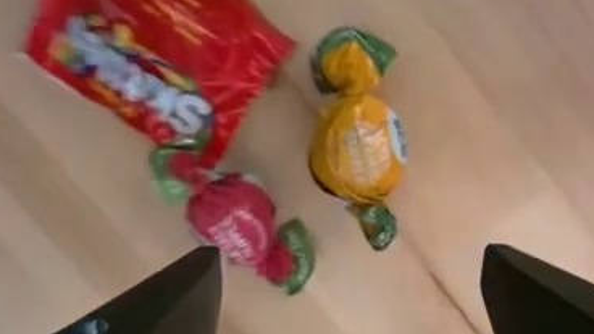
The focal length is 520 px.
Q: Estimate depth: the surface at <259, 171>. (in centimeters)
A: 18.3 cm
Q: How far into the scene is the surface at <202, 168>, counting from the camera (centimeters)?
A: 16.9 cm
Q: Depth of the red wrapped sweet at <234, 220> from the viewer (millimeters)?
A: 165 mm
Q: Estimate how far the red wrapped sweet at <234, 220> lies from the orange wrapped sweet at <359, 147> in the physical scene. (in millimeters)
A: 46 mm
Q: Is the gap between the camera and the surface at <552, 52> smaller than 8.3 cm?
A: No
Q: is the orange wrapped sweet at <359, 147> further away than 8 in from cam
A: No
